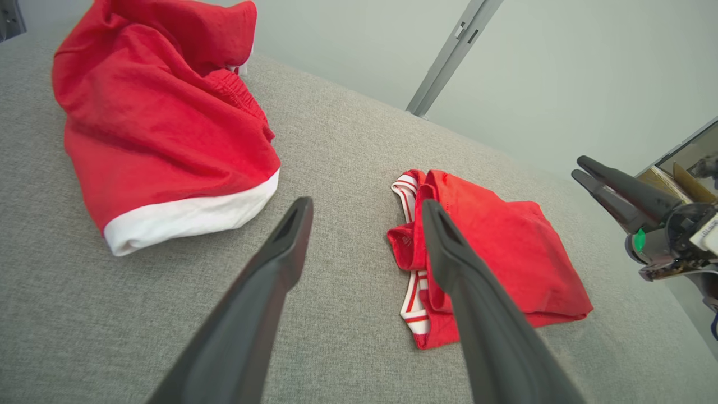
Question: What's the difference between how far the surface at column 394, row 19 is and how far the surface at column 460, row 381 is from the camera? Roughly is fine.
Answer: 39 centimetres

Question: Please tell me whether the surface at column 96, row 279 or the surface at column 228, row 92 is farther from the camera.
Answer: The surface at column 228, row 92

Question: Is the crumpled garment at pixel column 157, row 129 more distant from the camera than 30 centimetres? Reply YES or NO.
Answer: NO

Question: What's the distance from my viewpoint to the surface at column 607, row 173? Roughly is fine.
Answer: 25 centimetres

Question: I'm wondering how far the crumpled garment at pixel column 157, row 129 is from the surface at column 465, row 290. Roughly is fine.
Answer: 18 centimetres

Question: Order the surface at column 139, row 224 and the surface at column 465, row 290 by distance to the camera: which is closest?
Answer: The surface at column 465, row 290

